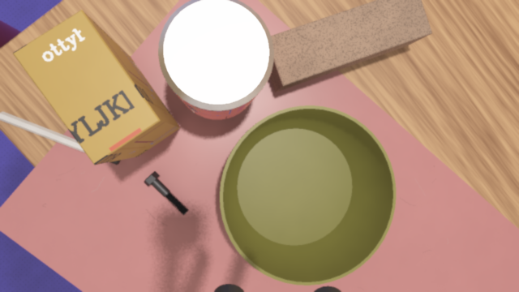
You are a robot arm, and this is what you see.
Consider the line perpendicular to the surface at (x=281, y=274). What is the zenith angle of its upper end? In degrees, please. 86°.
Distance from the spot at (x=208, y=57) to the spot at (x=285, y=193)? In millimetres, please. 161 millimeters.
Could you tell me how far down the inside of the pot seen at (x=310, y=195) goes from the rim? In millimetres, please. 55 millimeters.
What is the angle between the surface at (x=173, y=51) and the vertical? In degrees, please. 90°.
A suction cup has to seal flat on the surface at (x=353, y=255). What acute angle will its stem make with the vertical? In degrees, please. 83°.
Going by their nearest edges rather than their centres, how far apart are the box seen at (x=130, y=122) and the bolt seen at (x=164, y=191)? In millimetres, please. 19 millimeters.
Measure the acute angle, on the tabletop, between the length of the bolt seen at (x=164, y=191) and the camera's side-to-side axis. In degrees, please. 46°.
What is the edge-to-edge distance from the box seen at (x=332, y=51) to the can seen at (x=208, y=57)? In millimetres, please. 10 millimeters.
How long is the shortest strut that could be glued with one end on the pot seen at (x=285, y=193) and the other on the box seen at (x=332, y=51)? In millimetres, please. 20 millimeters.
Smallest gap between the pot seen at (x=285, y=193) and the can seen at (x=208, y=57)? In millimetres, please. 15 millimeters.
